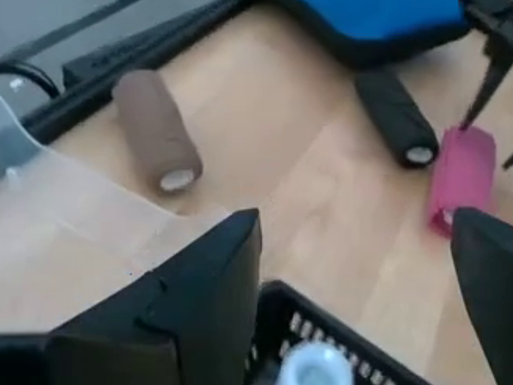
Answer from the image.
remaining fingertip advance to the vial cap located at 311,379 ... 7.0cm.
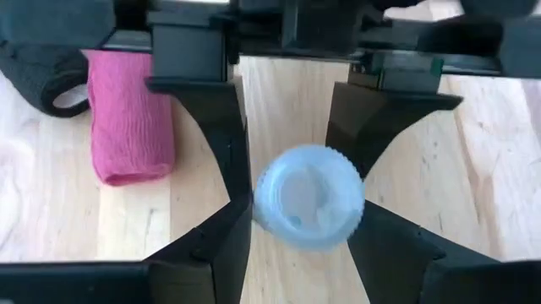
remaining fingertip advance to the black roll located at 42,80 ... 6.5cm.
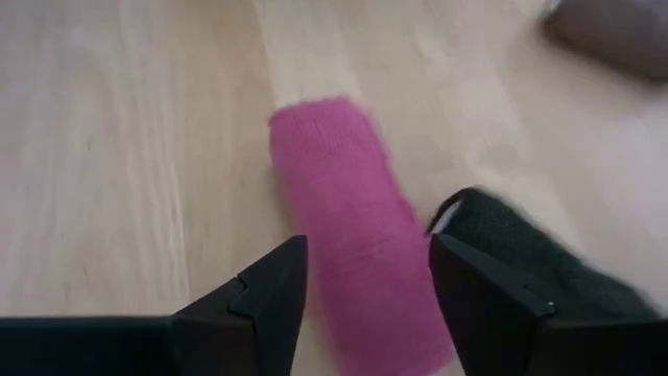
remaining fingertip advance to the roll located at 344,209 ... 1.6cm.
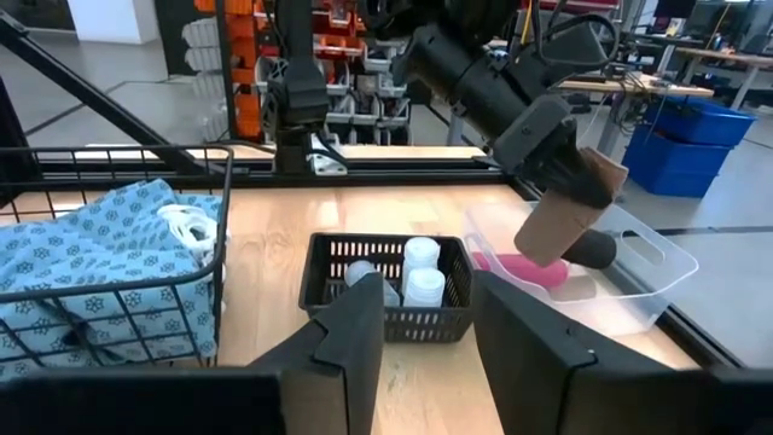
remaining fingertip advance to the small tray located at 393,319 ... 17.7cm.
